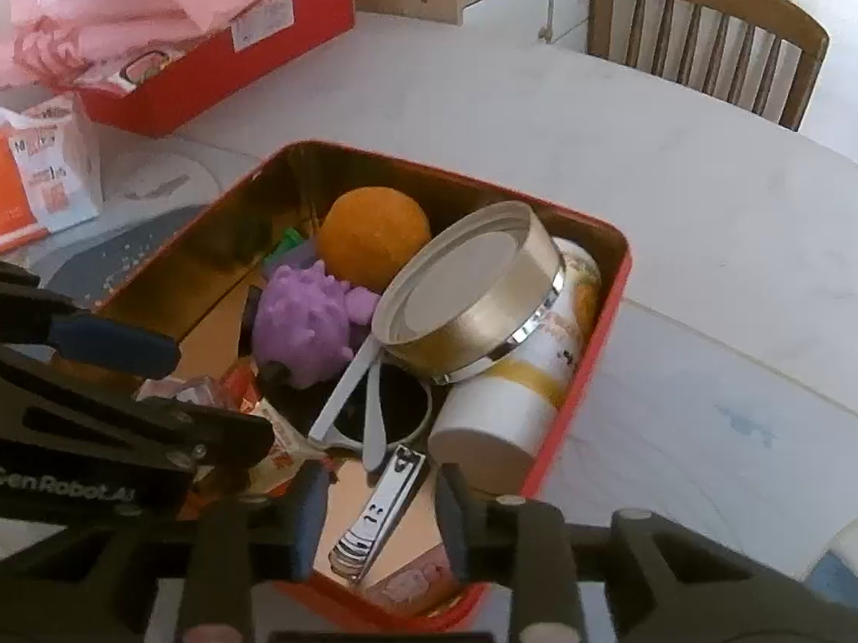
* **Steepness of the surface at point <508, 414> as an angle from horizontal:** 7°
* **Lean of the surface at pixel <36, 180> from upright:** 16°
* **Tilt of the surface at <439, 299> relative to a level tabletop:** 40°
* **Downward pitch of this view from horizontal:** 49°
